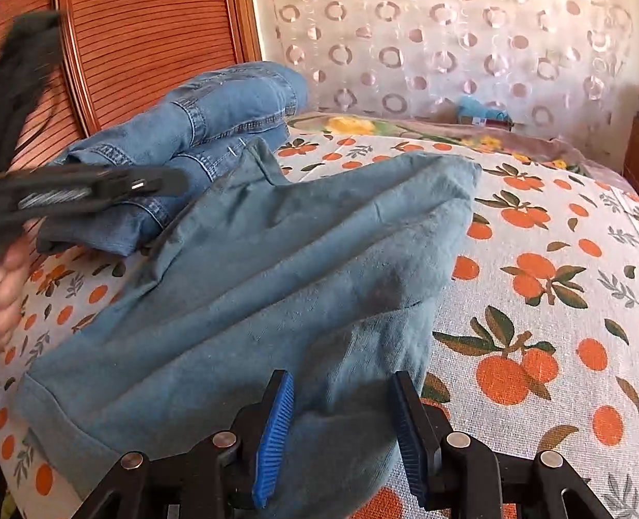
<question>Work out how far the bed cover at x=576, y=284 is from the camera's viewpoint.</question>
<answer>15.0 cm</answer>
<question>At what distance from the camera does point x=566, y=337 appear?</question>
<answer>12.4 cm</answer>
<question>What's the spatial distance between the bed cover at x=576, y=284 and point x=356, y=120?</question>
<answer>118.7 cm</answer>
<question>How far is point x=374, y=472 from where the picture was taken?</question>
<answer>8.9 cm</answer>
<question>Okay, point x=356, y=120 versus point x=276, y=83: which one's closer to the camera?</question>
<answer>Point x=276, y=83</answer>
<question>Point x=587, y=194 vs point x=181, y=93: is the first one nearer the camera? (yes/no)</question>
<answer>Yes</answer>
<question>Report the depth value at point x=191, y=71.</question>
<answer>88.7 cm</answer>
